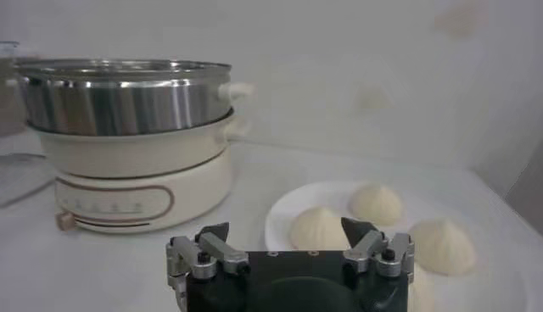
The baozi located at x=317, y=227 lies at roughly 360mm from the camera.
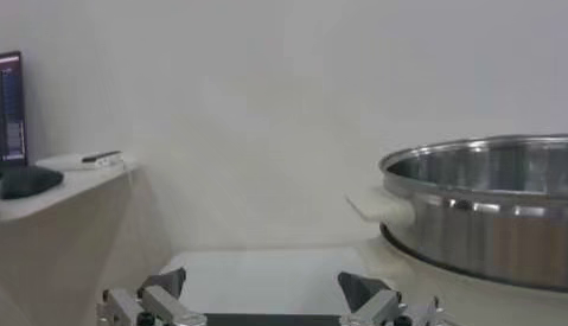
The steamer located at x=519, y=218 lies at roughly 301mm from the camera.
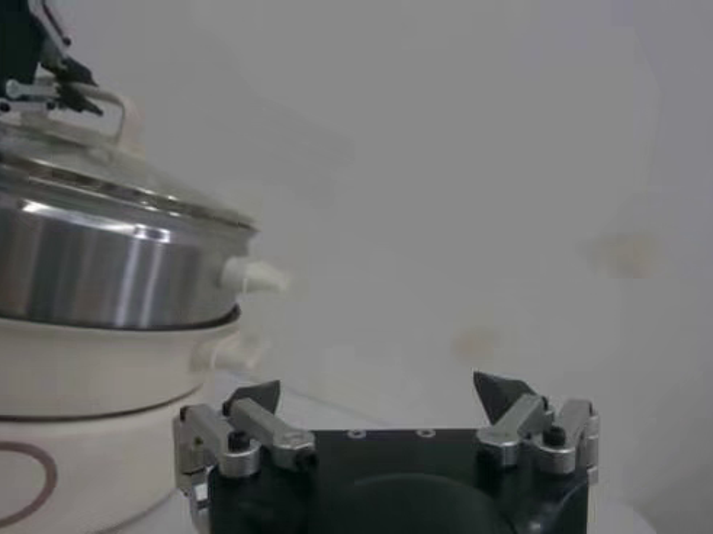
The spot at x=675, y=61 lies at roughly 585mm from the camera.
